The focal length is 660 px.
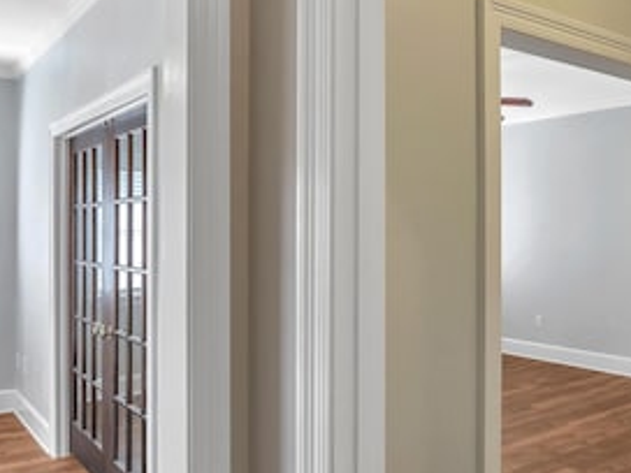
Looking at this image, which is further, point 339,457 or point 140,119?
point 140,119

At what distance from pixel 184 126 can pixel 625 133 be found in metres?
6.26

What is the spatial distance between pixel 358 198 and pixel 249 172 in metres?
0.29

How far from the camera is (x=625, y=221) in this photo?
6.61 metres

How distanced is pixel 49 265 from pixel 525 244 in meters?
5.40

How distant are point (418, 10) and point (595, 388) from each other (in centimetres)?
535

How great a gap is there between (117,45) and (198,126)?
2.07 meters

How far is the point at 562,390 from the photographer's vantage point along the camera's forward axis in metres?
6.04

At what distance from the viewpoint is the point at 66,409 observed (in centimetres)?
412

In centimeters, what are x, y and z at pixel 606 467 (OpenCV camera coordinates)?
(181, 144, 412)

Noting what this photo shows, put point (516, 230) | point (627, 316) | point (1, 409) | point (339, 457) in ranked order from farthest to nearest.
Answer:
point (516, 230)
point (627, 316)
point (1, 409)
point (339, 457)

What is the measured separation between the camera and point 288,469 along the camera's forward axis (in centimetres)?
129

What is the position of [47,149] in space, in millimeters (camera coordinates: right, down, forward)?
(-1756, -570, 4281)

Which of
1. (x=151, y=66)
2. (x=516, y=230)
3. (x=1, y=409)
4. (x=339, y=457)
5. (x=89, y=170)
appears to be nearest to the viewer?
(x=339, y=457)

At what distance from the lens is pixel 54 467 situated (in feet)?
13.1

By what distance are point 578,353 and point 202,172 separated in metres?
6.60

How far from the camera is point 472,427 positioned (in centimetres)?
185

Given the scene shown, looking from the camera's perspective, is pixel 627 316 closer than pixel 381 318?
No

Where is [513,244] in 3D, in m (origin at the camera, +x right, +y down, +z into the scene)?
(2.35, 0.10, 7.80)

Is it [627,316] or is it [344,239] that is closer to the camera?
[344,239]

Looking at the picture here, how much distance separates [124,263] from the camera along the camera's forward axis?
3.30 m

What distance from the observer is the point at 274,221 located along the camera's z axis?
1348 mm

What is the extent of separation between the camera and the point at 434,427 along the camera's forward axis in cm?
176
